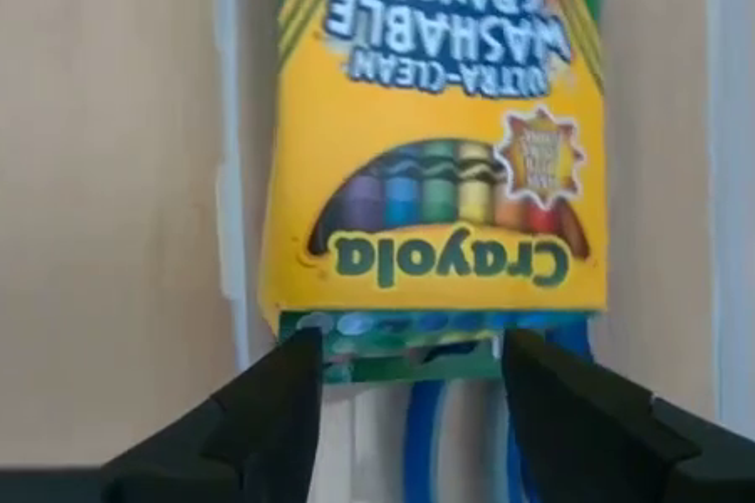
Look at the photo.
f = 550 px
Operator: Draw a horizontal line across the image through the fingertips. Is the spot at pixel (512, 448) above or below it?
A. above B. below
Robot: B
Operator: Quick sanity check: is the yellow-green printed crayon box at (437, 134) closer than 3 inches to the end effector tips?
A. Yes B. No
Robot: A
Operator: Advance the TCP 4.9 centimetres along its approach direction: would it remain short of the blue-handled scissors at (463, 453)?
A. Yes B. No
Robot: B
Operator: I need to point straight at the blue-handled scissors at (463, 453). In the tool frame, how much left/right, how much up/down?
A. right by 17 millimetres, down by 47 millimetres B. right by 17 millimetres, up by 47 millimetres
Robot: A
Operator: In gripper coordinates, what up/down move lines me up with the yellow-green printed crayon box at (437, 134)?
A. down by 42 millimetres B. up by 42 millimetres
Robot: B
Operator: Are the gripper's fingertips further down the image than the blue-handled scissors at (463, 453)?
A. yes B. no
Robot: B
